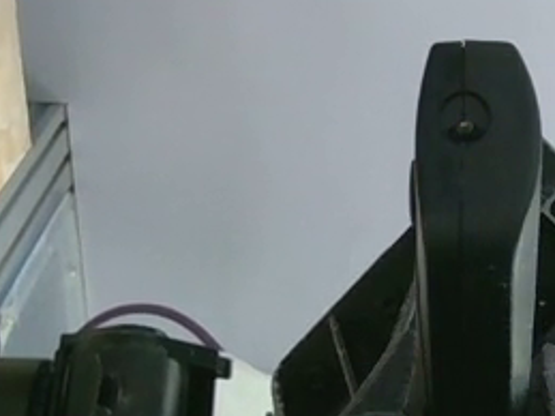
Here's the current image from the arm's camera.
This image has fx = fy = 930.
How far away from the viewer does the surface at (455, 123) sit? [cm] Return JSON. Answer: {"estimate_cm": 10.0}
Report the depth value at the surface at (307, 241). [cm] Return JSON. Answer: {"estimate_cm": 83.0}
What's the z-distance of the surface at (386, 369) from the camera? [cm] Return JSON. Answer: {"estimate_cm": 12.4}
Taking 7 centimeters as the threshold, is the surface at (513, 71) beyond it from the camera? Return JSON. Answer: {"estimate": true}
